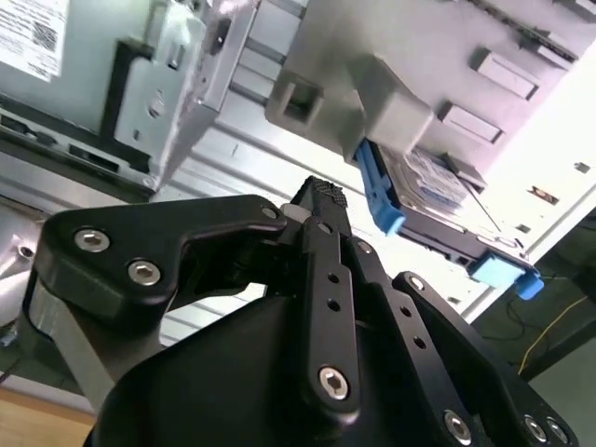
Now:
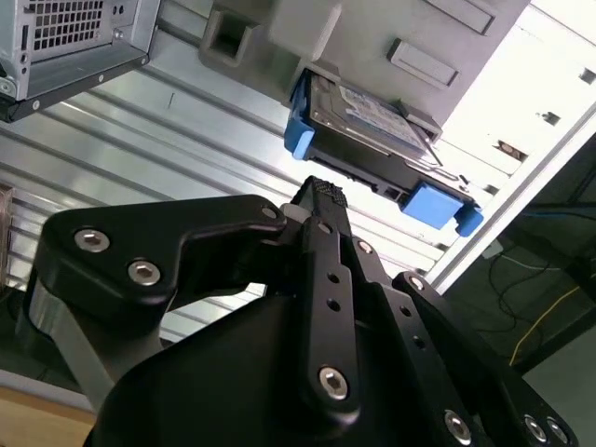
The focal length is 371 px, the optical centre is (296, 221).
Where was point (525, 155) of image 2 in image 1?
[557, 200]
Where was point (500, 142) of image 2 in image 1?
[534, 188]
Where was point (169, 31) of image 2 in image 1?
[238, 90]
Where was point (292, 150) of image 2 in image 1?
[385, 230]
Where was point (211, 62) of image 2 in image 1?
[276, 119]
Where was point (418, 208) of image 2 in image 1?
[486, 275]
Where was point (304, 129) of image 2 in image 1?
[397, 215]
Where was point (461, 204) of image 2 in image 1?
[523, 271]
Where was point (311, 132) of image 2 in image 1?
[403, 217]
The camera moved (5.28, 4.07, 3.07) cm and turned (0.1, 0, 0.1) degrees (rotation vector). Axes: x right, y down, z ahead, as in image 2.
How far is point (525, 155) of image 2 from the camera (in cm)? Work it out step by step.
Match in image 1: (557, 200)
Lens distortion: small
Corrected for the turn = (557, 200) rotated by (-0.1, 0, -0.1) degrees = (557, 200)
Parallax in y = 200 - 155 = 45 px
Pixels from centre = 200 - 221 = -21 px
Depth = (focal length * move down - pixels from centre * move ahead) / parallax = (371 * 4.07 - (-21) * 3.07) / 45 = (1509.97 - (-64.47)) / 45 = 1574.44 / 45 = 35.0 cm
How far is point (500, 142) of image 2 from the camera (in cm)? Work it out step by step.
Match in image 1: (534, 188)
Lens distortion: small
Corrected for the turn = (534, 188) rotated by (-0.1, 0, -0.1) degrees = (534, 188)
Parallax in y = 188 - 142 = 46 px
Pixels from centre = 188 - 221 = -33 px
Depth = (focal length * move down - pixels from centre * move ahead) / parallax = (371 * 4.07 - (-33) * 3.07) / 46 = (1509.97 - (-101.31)) / 46 = 1611.28 / 46 = 35.0 cm
